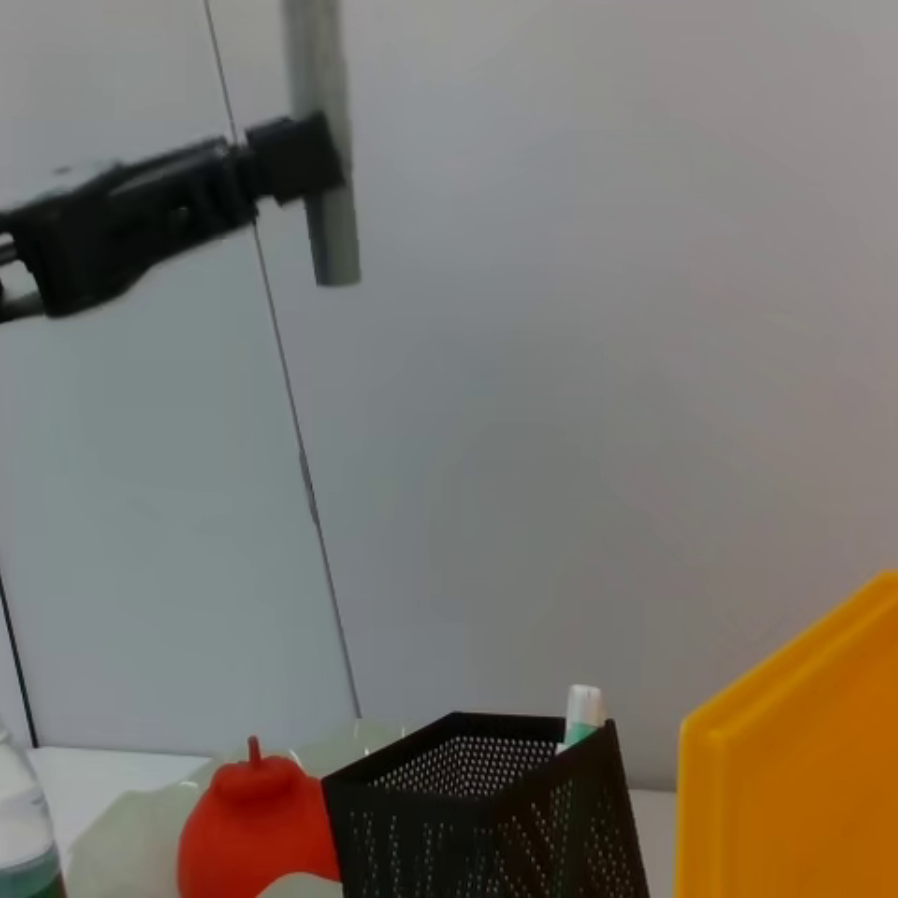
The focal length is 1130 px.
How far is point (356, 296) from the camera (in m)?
0.67
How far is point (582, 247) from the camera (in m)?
0.57
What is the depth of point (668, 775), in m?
0.60
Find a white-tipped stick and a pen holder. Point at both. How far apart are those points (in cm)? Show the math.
White-tipped stick: at (580, 711), depth ~ 36.7 cm
Pen holder: at (483, 814), depth ~ 32.7 cm
Offset in the image plane ~ 4.1 cm
Depth offset = 36.7 - 32.7 = 4.0 cm
Straight-line distance = sqrt(offset in the image plane**2 + depth offset**2) = sqrt(4.1**2 + 4.0**2) = 5.7 cm
